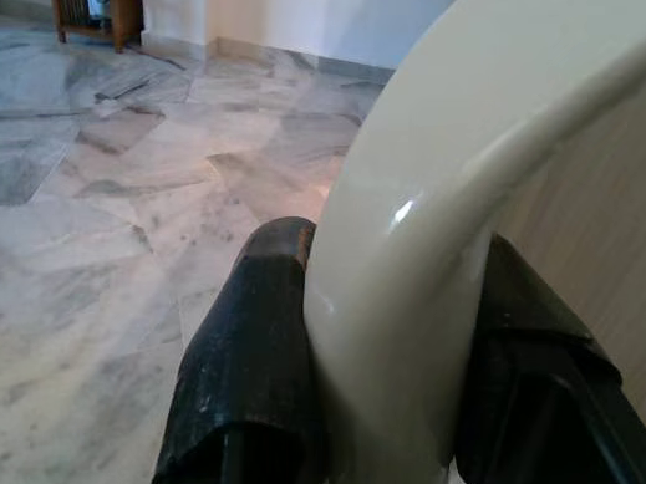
Hey, which is nearer the camera, pixel (52, 274) or pixel (350, 383)?
Pixel (350, 383) is closest.
which is nearer, pixel (610, 310) or pixel (28, 317)
It's pixel (610, 310).
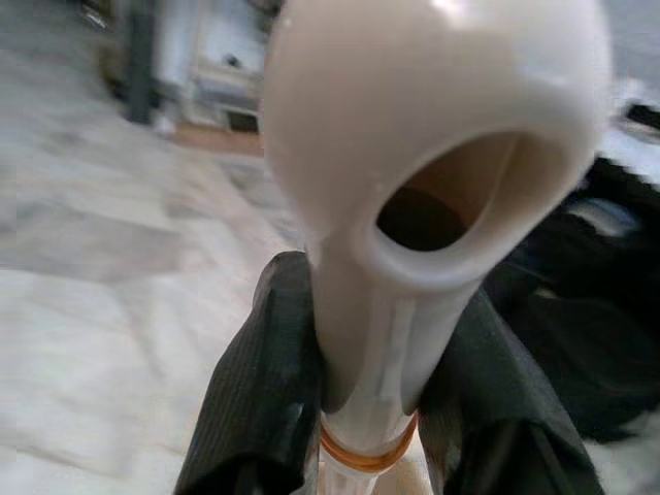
Hey, which is nearer the camera, pixel (376, 171) or pixel (155, 336)?
Pixel (376, 171) is closest.
which is nearer, pixel (147, 448) or pixel (431, 366)
It's pixel (431, 366).
